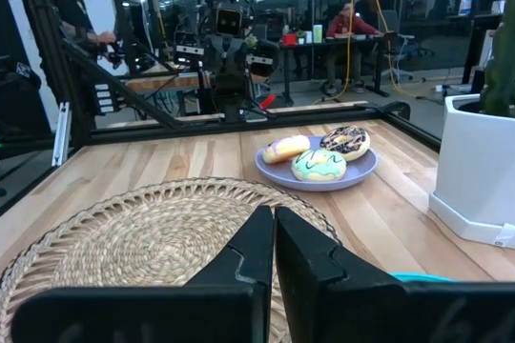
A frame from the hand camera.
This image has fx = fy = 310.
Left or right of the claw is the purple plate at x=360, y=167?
right

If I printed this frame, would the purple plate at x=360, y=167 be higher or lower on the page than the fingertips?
higher

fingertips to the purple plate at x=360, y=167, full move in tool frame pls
right 16.7 centimeters, down 11.1 centimeters and forward 37.2 centimeters

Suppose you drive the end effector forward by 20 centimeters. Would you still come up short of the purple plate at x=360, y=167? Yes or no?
yes

